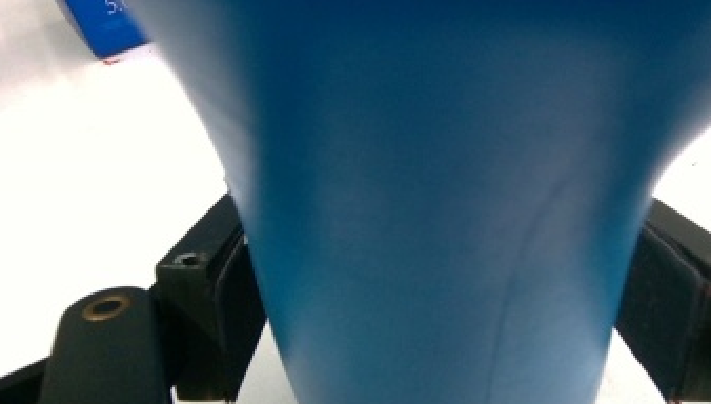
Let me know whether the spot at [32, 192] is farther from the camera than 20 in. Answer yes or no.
No

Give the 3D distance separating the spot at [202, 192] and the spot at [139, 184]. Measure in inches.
1.3

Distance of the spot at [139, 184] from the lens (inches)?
8.7

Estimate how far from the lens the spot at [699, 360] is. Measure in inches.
2.6

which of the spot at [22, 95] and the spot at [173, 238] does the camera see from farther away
spot at [22, 95]

